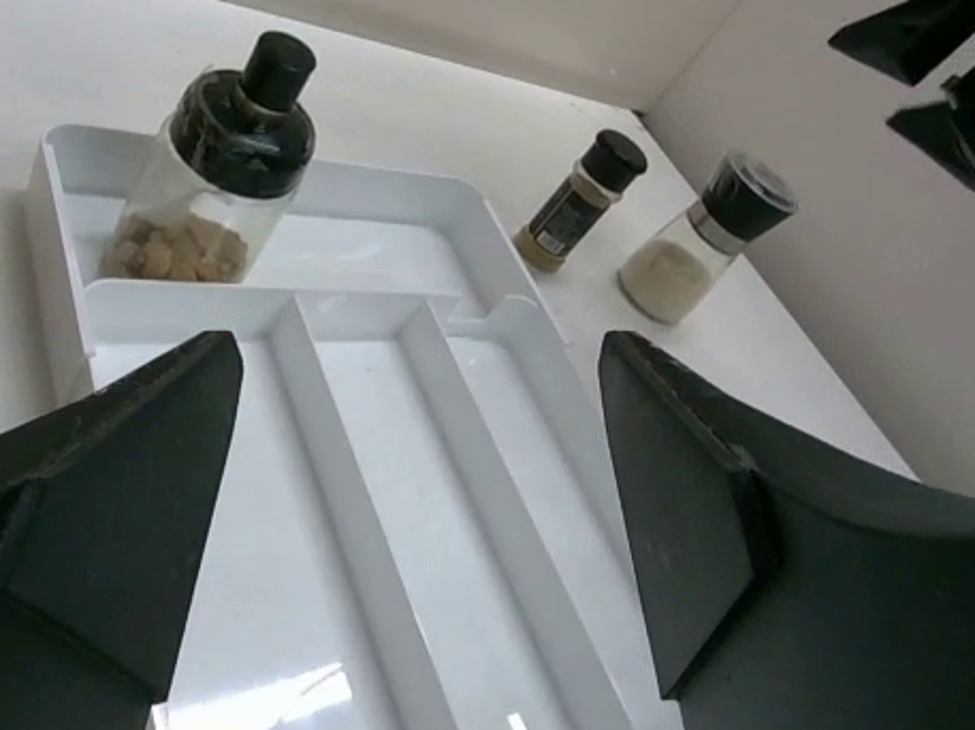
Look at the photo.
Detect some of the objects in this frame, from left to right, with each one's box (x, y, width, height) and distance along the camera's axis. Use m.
glass bottle with black cap: [102, 32, 214, 252], 0.335 m
small spice bottle: [514, 130, 135, 143], 0.554 m
small spice bottle: [619, 152, 177, 172], 0.570 m

